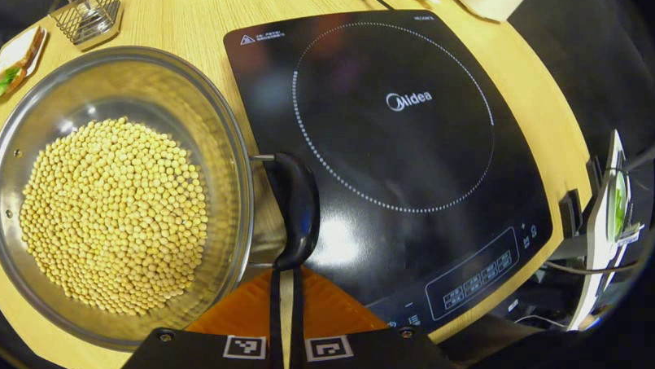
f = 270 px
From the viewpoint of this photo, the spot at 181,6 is 240 millimeters away.
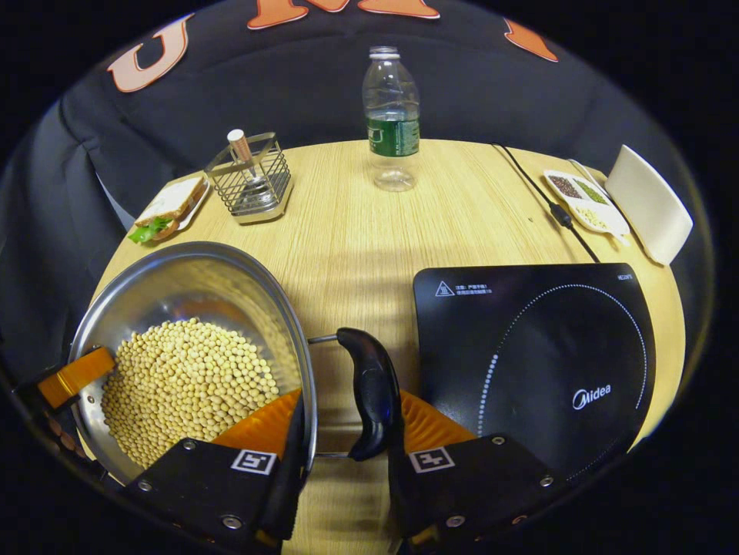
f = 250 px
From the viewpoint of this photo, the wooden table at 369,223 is 271 millimeters away.
